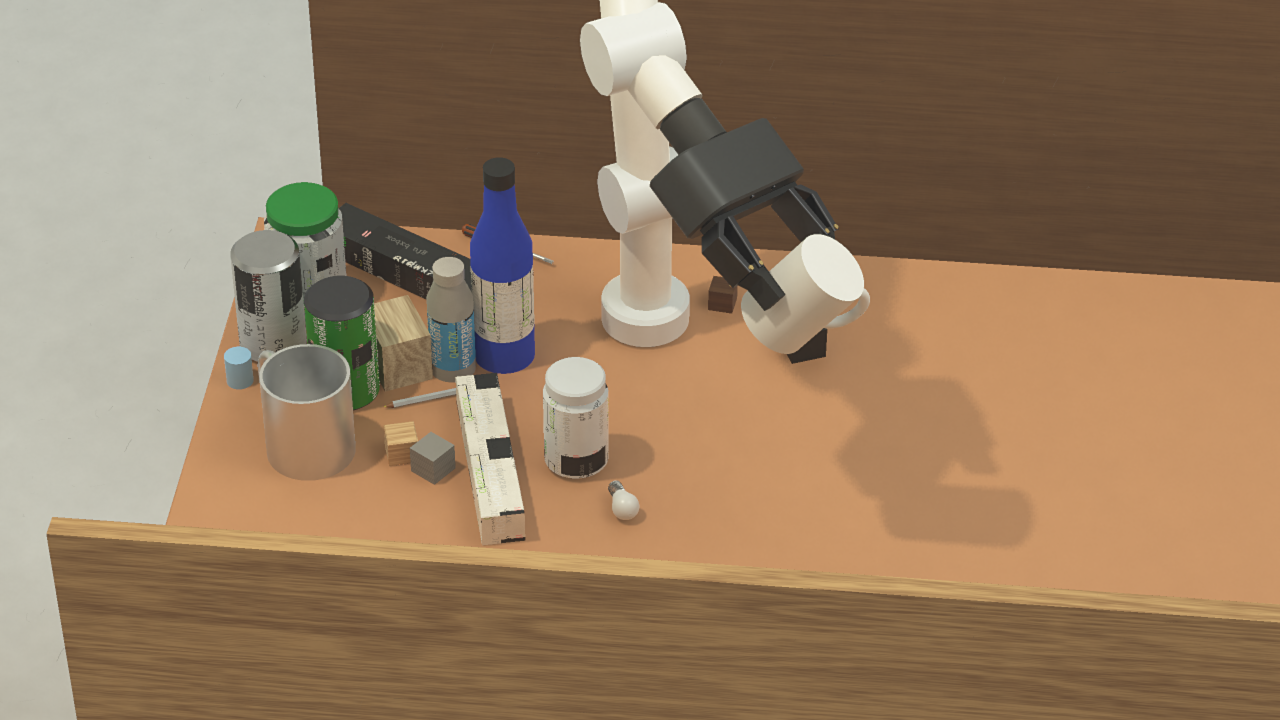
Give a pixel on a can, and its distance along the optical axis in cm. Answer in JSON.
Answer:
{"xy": [268, 292], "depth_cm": 303.2}

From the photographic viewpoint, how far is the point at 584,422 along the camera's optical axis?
2.922 meters

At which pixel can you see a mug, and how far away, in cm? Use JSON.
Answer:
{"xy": [808, 295], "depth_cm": 270.5}

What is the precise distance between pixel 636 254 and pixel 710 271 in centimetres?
16.5

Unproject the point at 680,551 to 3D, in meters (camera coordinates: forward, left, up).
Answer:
(2.902, -0.037, -0.176)

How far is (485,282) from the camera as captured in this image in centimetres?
301.6

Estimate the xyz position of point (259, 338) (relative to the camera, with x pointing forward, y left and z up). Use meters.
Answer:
(3.070, 0.370, 0.021)

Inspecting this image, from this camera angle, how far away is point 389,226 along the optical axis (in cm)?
320.3

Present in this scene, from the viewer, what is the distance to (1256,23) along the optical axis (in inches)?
134.97

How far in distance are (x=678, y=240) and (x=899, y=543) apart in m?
0.873

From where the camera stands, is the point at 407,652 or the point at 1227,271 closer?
the point at 407,652

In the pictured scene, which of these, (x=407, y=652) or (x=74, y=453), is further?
(x=74, y=453)

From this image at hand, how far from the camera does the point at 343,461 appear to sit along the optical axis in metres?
2.977

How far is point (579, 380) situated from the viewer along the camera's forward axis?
2917 mm

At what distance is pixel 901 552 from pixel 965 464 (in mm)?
137

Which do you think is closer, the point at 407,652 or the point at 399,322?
the point at 407,652

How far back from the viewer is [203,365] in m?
4.439

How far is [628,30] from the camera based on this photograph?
2.765 meters

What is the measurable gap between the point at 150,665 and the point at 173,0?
265.1 cm
